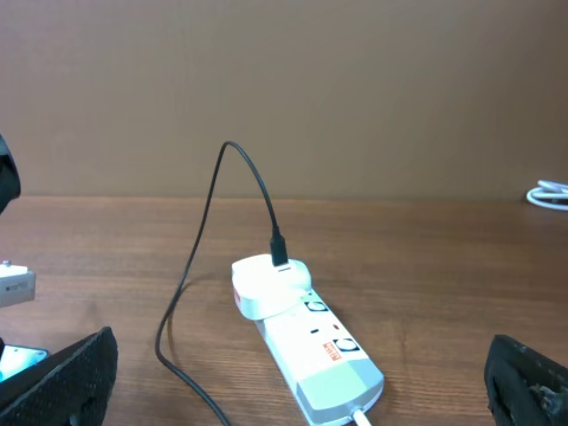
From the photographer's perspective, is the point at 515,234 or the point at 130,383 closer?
the point at 130,383

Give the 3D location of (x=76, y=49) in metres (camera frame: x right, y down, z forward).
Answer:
(-0.312, -0.247, 0.589)

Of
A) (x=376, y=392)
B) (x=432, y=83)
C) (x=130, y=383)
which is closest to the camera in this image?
(x=376, y=392)

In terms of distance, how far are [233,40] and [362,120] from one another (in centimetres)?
22.2

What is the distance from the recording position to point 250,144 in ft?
2.048

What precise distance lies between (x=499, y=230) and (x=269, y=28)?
430 mm

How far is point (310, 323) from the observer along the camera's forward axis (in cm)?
33.5

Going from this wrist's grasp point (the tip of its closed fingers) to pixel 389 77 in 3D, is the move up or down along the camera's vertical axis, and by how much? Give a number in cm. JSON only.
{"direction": "up", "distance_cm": 23.2}

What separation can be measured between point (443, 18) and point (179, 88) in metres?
0.393

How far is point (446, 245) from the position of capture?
49.1cm

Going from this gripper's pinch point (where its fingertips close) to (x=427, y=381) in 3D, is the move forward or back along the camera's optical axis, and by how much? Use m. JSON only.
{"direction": "forward", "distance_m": 0.209}

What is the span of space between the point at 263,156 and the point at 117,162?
253 mm

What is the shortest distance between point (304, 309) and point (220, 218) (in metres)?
0.280

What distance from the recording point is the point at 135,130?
63.7cm

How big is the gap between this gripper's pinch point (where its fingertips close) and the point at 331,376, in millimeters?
210

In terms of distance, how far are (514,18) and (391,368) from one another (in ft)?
1.584

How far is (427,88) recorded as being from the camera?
1.806 ft

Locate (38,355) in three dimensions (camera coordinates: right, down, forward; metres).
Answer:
(-0.216, 0.126, 0.346)

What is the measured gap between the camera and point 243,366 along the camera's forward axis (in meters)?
0.329

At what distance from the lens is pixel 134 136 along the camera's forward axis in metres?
0.642

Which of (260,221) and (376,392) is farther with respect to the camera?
(260,221)

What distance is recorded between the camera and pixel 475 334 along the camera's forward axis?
0.347 metres

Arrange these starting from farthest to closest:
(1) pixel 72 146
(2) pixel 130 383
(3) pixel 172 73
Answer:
(1) pixel 72 146, (3) pixel 172 73, (2) pixel 130 383

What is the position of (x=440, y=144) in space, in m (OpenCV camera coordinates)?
(0.245, -0.106, 0.586)

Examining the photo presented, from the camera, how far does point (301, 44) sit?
0.545 m

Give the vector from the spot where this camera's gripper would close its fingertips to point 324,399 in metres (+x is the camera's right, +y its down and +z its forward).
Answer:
(0.025, 0.096, 0.173)

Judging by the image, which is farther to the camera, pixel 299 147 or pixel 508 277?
pixel 299 147
